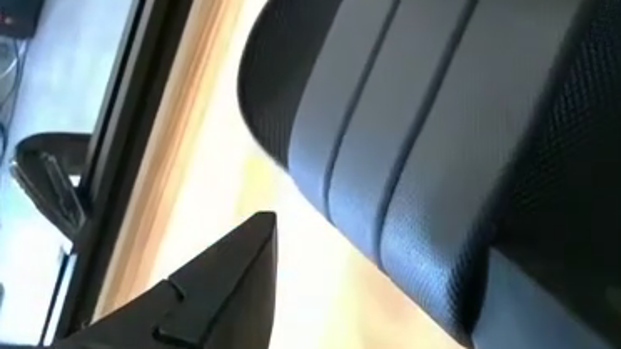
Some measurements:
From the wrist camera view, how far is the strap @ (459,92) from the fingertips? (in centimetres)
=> 3.4 centimetres
